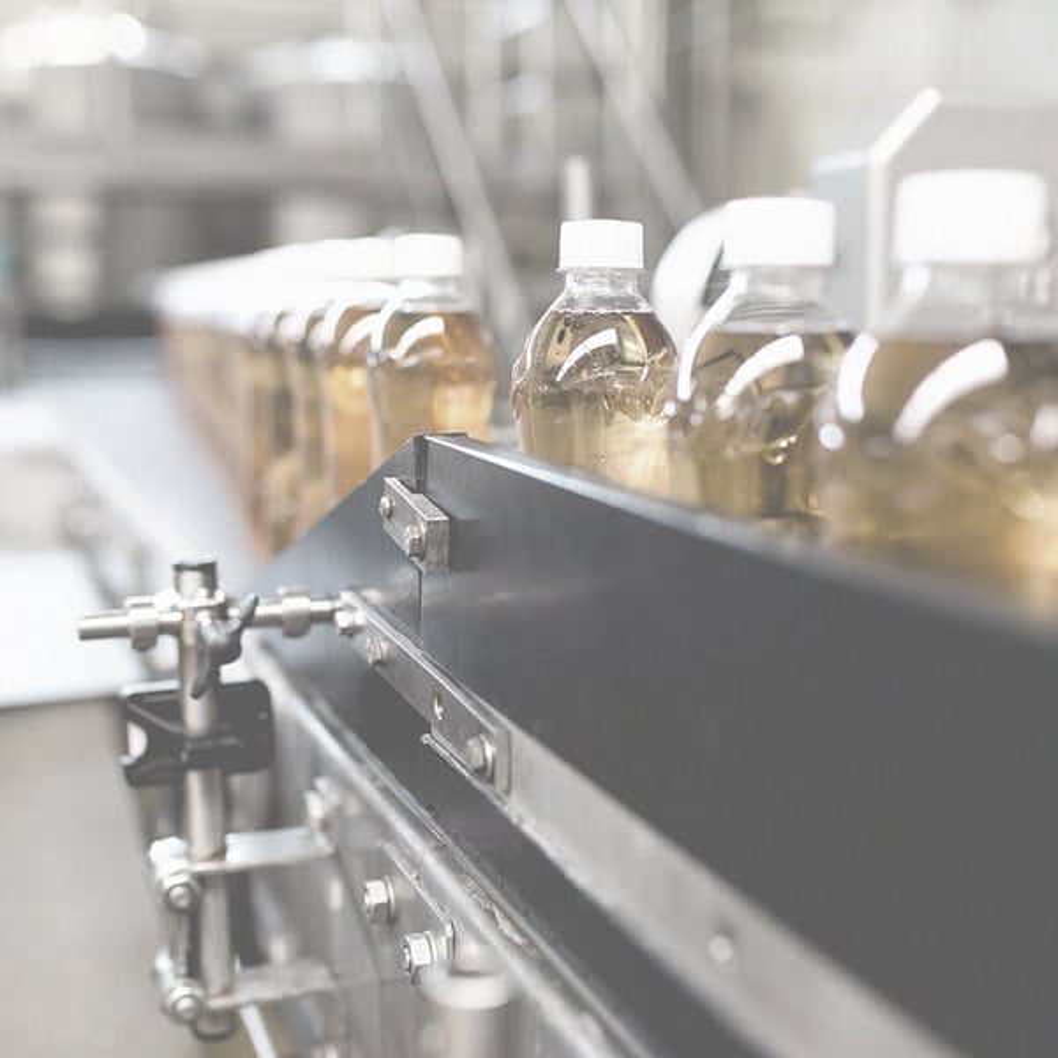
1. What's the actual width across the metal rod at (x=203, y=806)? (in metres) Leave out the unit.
0.013
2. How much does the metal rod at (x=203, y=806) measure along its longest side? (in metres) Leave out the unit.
0.157
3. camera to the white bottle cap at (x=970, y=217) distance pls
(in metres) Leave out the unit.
0.475
